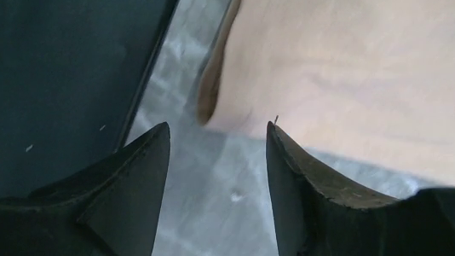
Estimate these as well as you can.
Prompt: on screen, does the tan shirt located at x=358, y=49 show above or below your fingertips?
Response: above

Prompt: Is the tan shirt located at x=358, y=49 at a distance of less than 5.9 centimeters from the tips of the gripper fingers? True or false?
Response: false

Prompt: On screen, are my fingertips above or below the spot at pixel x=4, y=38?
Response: below

